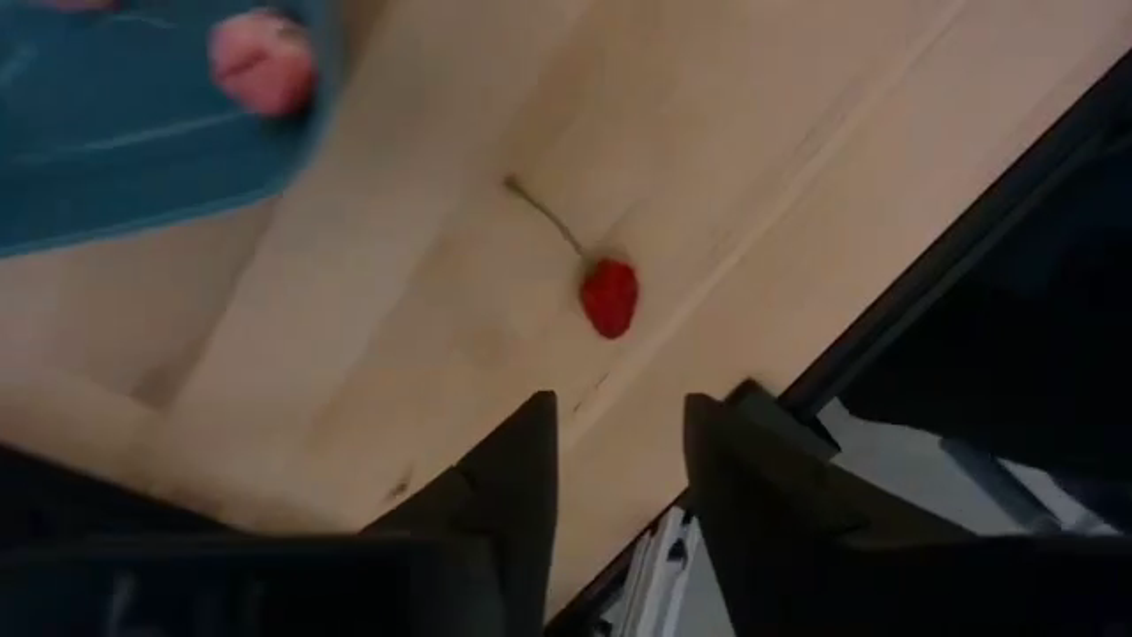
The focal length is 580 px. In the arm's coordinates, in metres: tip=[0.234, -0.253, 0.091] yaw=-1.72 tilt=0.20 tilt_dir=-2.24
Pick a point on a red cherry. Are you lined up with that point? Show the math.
Red cherry: at (609, 296)
Spot straight below the gripper: (550, 256)
Offset right in the image ≈ 0.019 m
Offset up in the image ≈ -0.012 m
Image right, in the arm's axes = (cos(yaw), sin(yaw)) = (cos(-1.72), sin(-1.72)) = (-0.149, -0.989)
Image up, in the arm's axes = (-sin(yaw), cos(yaw)) = (0.989, -0.149)
Move = offset right × image right + offset up × image up = 0.019 × (-0.149, -0.989) + (-0.012) × (0.989, -0.149) = (-0.015, -0.017) m
New position = tip + move = (0.234, -0.253) + (-0.015, -0.017) = (0.219, -0.270) m
Length of the move = √((-0.015)² + (-0.017)²) = 0.023 m
Lined up (within 0.02 m)? 0.023 ≥ 0.02, so no
